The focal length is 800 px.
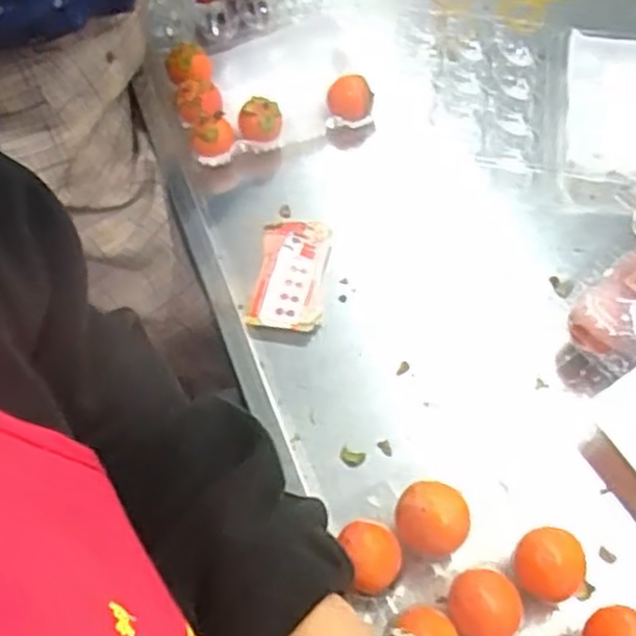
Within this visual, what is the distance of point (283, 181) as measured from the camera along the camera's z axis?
2.414ft

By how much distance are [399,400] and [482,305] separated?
0.109 meters

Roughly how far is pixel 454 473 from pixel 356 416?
0.271 feet

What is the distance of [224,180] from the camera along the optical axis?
2.454ft

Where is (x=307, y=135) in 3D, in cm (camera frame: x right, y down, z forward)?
(-1.0, -17.8, 76.5)

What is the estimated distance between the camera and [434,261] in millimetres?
683

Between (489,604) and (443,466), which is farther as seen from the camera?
(443,466)

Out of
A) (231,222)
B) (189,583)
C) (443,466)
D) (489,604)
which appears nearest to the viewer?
(189,583)

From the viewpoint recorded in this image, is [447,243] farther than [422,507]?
Yes

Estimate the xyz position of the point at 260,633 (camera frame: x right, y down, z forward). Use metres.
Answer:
(-0.022, 0.120, 0.318)

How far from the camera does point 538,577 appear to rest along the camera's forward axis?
0.510 metres

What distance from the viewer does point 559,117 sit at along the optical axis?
2.434 ft

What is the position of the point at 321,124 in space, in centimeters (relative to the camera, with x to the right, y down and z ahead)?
(0.3, -18.9, 76.2)

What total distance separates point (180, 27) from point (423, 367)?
45.5 centimetres

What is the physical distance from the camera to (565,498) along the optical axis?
0.572 m

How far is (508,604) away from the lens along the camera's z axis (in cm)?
48.9

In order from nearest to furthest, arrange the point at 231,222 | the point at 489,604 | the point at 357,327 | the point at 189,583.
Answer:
the point at 189,583 < the point at 489,604 < the point at 357,327 < the point at 231,222

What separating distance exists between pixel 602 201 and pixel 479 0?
0.975ft

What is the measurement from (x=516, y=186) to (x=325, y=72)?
0.219 meters

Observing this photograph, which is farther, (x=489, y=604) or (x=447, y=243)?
(x=447, y=243)

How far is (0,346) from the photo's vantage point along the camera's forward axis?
10.89 inches

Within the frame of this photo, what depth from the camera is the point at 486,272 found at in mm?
669

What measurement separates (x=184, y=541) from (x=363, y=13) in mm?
672
